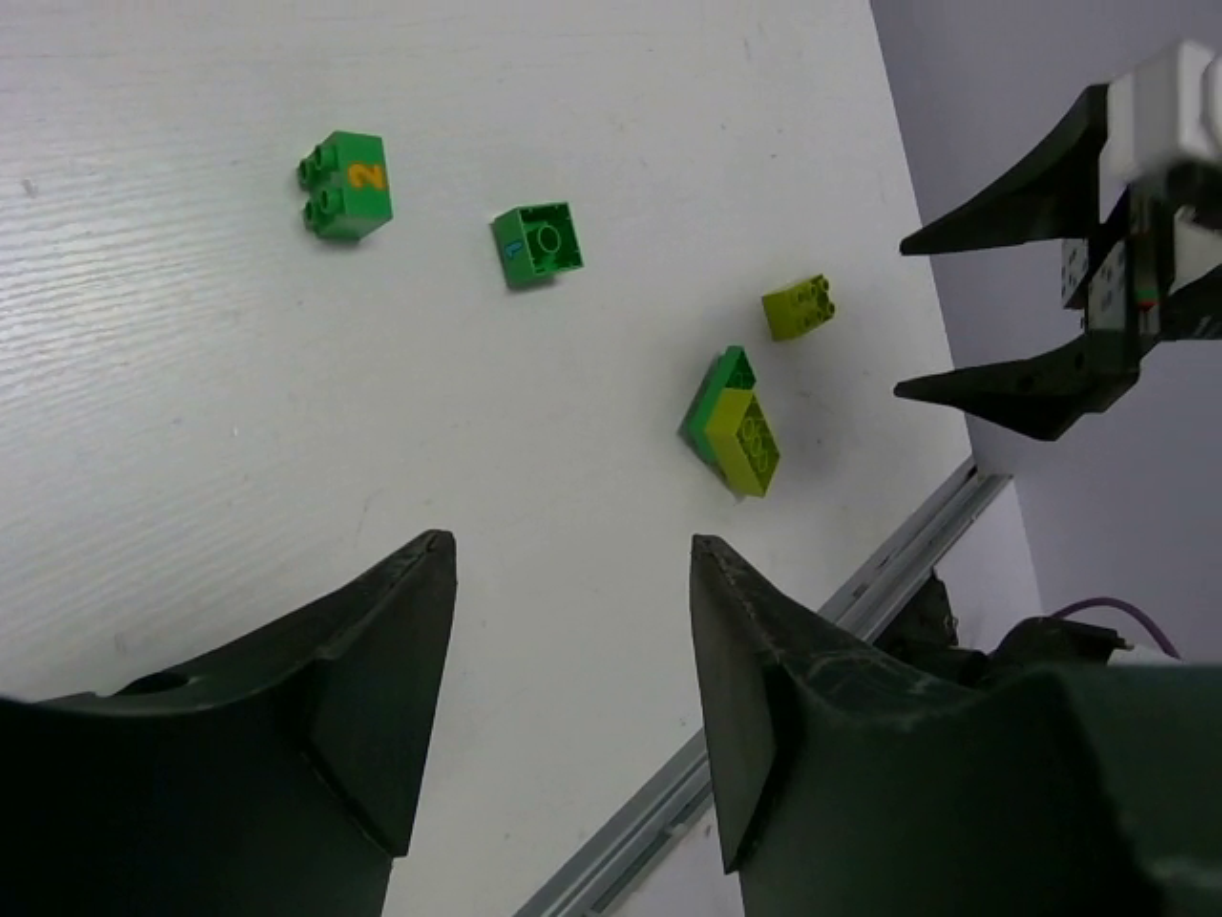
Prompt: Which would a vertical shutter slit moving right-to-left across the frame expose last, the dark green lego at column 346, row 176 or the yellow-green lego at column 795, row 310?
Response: The dark green lego.

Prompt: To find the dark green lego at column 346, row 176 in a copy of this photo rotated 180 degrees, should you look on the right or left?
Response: Right.

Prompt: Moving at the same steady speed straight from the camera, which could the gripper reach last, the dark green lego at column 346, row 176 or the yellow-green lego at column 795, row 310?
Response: The yellow-green lego.

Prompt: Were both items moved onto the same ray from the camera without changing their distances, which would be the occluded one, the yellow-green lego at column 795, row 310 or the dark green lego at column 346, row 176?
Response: The yellow-green lego.

